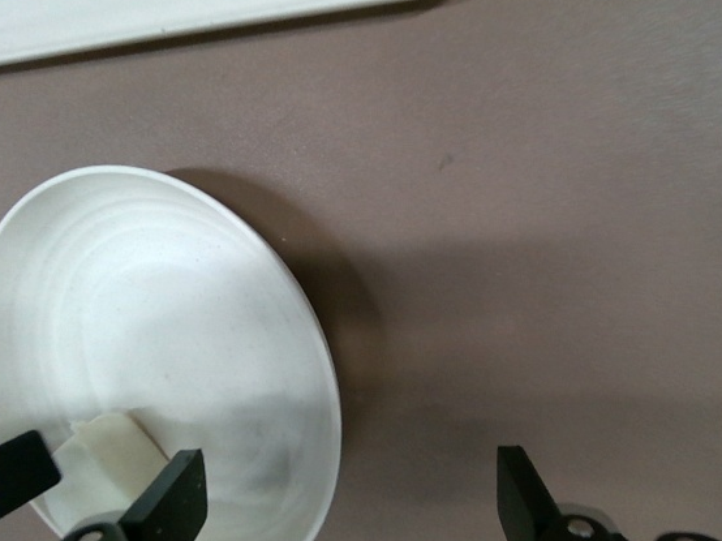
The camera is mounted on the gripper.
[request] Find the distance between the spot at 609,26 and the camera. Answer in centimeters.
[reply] About 15.7 centimeters
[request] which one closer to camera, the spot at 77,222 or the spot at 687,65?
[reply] The spot at 687,65
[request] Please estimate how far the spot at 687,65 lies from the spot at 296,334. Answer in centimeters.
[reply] About 16.8 centimeters
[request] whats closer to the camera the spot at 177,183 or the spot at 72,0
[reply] The spot at 177,183
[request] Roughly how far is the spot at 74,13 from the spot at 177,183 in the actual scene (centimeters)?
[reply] About 10.3 centimeters
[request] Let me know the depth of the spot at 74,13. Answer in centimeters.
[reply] About 22.6 centimeters
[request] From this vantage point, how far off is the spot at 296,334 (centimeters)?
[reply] About 21.2 centimeters
